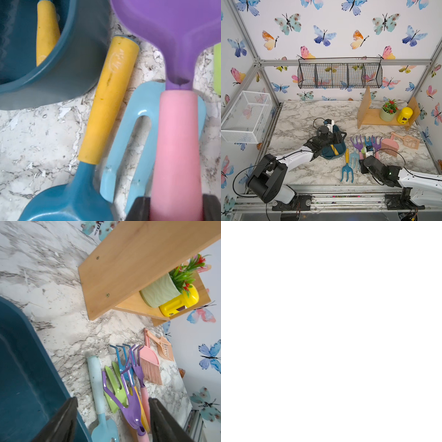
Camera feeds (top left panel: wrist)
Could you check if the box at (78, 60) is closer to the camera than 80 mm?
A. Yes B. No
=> B
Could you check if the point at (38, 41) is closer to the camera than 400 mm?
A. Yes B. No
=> A
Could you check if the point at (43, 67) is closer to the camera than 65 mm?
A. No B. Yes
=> A
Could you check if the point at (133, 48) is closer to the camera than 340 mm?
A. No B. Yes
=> B
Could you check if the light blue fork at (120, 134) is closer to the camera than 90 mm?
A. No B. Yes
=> A
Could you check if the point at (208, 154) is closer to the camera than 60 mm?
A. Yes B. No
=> B
